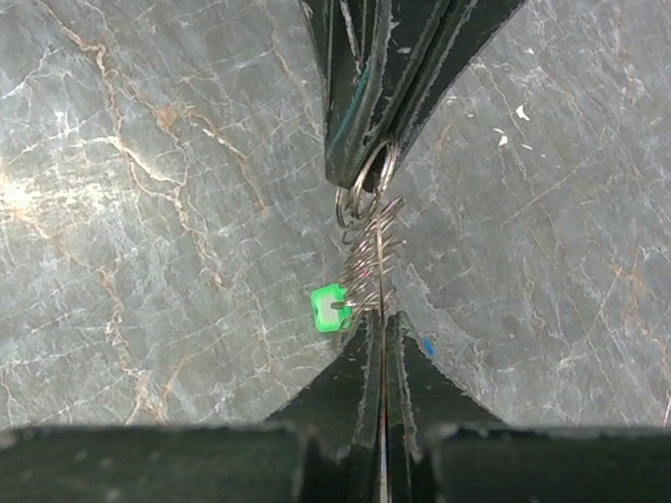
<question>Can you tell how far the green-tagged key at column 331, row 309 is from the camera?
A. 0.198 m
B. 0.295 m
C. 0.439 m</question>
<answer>B.</answer>
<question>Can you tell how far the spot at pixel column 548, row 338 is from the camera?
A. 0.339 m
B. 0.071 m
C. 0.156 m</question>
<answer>A.</answer>
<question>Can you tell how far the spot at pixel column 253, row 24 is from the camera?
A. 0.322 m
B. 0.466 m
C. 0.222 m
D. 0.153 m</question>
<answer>A.</answer>
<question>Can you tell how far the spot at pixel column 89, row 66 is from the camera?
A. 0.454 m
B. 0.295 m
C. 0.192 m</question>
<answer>B.</answer>
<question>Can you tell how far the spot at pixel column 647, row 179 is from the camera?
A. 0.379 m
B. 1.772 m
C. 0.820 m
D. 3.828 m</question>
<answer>A.</answer>
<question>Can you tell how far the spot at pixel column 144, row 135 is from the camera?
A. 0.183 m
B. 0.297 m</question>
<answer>B.</answer>
